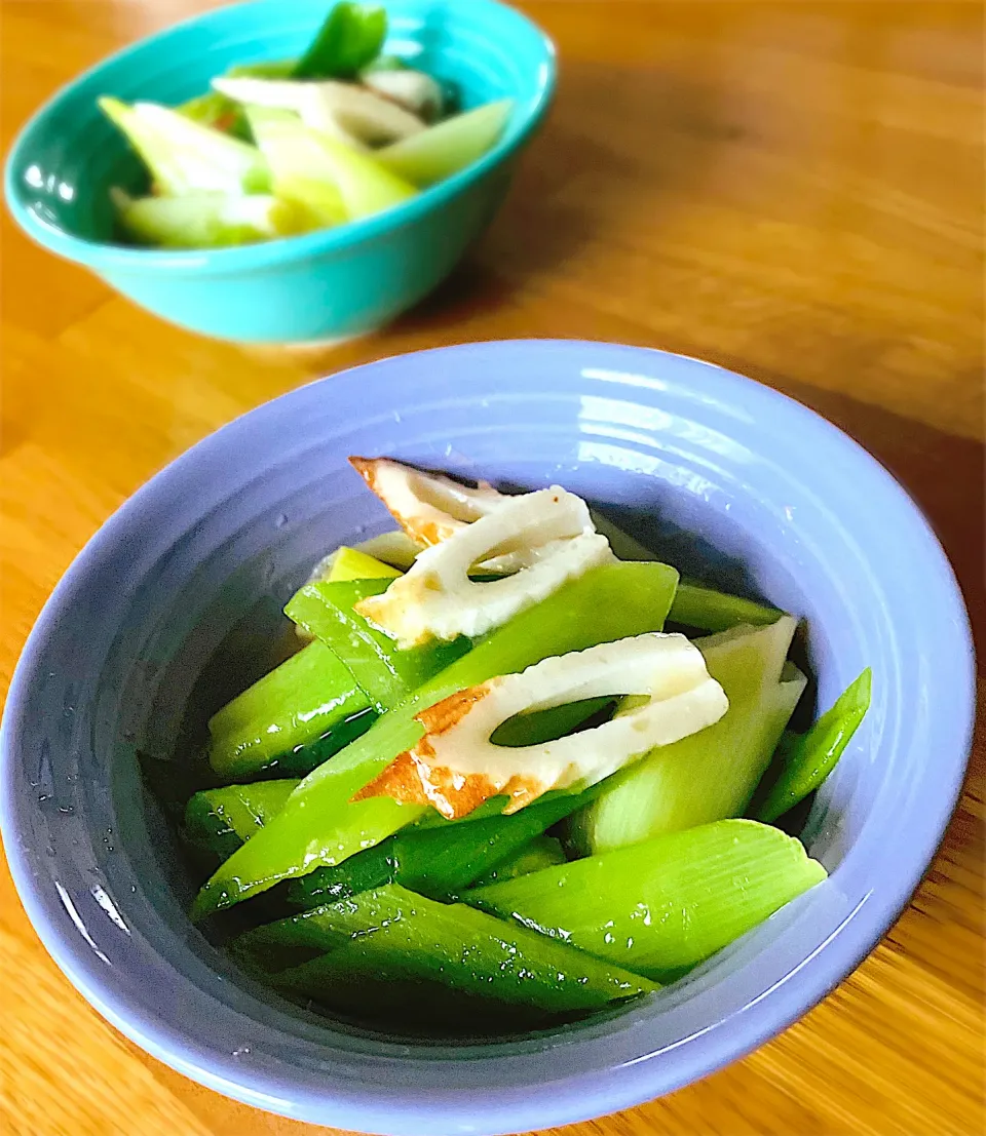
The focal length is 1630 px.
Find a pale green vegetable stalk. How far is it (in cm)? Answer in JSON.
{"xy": [660, 895], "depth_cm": 21.3}
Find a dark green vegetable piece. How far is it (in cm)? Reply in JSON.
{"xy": [445, 952], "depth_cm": 22.0}
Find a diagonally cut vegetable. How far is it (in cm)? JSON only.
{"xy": [396, 731], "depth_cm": 22.7}
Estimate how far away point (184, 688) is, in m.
0.255
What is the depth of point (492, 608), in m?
0.232
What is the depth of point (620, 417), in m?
0.260
